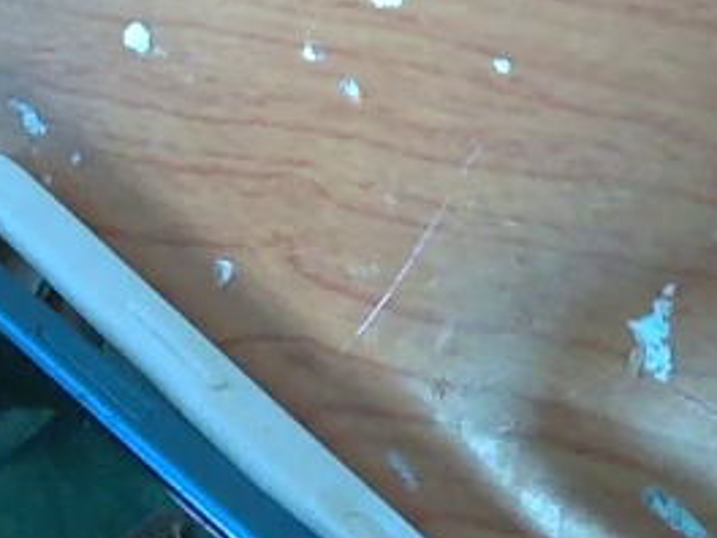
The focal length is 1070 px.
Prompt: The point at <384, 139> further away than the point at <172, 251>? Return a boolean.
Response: false

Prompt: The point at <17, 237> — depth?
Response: about 14.4 centimeters

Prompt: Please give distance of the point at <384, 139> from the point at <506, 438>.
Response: about 3.5 centimeters

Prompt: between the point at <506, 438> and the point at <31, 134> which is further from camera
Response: the point at <31, 134>

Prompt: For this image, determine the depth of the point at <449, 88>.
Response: about 11.3 centimeters

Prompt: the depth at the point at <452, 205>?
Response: about 11.5 centimeters

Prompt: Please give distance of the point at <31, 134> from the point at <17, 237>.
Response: about 2.2 centimeters

